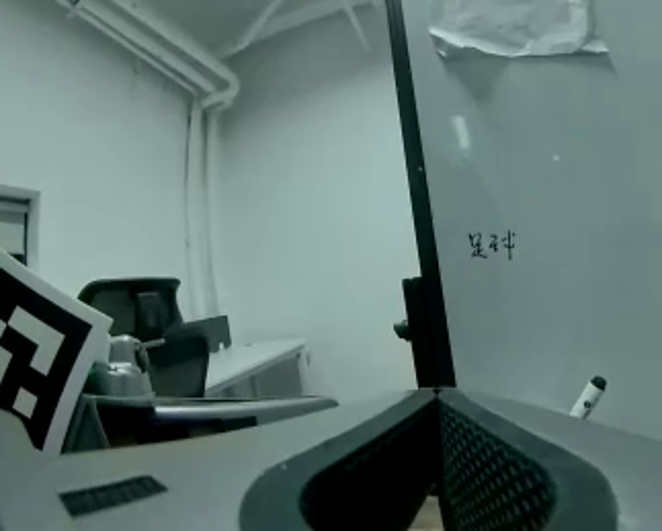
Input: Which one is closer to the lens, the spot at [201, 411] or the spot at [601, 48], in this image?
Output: Of the spot at [601, 48] and the spot at [201, 411], the one nearer the lens is the spot at [201, 411].
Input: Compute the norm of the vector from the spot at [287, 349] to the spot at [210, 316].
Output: The spot at [287, 349] and the spot at [210, 316] sit about 691 mm from each other.
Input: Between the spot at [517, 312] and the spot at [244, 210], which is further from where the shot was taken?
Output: Between the spot at [244, 210] and the spot at [517, 312], the greater distance from the camera belongs to the spot at [244, 210].
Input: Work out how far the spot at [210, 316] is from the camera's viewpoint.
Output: The camera sees the spot at [210, 316] at a depth of 2427 mm.
